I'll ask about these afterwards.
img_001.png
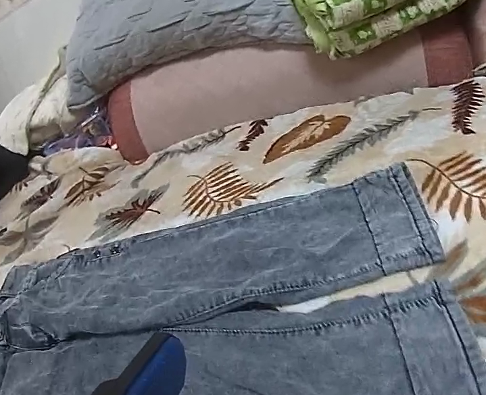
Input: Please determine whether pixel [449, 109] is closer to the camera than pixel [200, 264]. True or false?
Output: False.
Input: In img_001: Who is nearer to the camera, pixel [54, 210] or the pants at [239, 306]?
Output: The pants at [239, 306].
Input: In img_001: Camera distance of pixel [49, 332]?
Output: 0.464 meters.
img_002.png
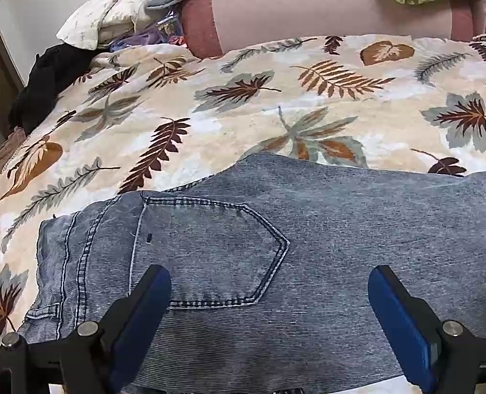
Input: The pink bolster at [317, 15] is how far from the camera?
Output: 0.590 meters.
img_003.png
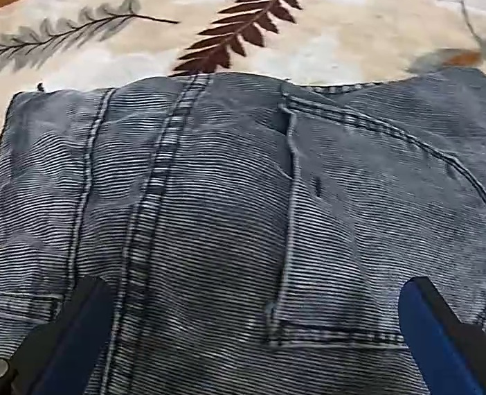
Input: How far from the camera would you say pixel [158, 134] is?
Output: 0.171 meters.
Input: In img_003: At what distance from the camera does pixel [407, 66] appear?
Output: 0.277 meters.
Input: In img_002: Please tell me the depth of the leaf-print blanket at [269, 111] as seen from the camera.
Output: 0.425 meters.
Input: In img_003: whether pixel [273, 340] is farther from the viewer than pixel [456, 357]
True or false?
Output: True.
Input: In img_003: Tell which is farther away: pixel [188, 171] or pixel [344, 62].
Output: Pixel [344, 62].
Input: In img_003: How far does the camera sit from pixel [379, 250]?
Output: 0.158 meters.
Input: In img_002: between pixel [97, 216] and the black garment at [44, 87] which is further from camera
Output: The black garment at [44, 87].
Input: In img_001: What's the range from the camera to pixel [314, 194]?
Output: 0.533 meters.
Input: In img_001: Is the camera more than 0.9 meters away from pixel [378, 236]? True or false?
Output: False.
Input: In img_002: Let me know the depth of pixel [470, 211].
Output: 0.215 meters.
